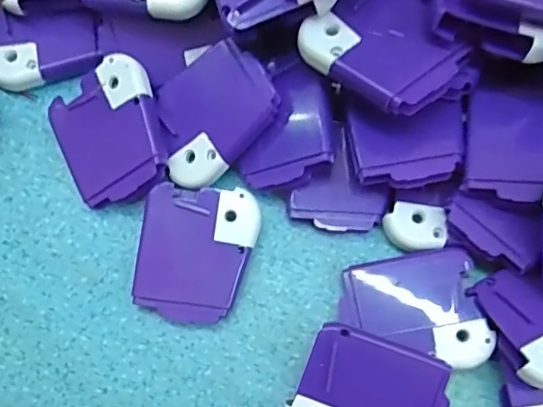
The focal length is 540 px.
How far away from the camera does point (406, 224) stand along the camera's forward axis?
0.25m

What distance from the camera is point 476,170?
9.03 inches

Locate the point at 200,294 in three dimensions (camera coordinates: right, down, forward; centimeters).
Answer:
(-3.2, 4.1, 23.8)

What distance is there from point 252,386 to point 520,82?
17.9cm

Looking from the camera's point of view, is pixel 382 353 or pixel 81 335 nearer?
pixel 382 353

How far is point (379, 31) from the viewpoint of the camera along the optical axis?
0.774 ft

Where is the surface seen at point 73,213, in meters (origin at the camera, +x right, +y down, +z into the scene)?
(-0.097, 0.006, 0.264)

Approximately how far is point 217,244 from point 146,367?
65 mm

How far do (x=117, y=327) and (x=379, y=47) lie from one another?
0.553 feet

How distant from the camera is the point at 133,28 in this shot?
0.877 ft

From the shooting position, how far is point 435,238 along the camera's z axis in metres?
0.24

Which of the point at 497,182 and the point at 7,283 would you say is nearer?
the point at 497,182

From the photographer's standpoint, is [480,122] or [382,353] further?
[480,122]

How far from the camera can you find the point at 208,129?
0.26m

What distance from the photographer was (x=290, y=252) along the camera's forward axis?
0.837 ft

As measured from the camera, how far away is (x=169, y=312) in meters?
0.24

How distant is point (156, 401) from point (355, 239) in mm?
118

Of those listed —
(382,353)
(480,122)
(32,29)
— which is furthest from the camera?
(32,29)

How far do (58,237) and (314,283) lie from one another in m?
0.12

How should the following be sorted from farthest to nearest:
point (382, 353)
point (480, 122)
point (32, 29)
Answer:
point (32, 29) → point (480, 122) → point (382, 353)

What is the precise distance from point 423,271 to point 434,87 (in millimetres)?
77

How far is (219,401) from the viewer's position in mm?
232

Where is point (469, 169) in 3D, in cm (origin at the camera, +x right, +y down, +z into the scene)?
(8.4, -1.3, 23.1)
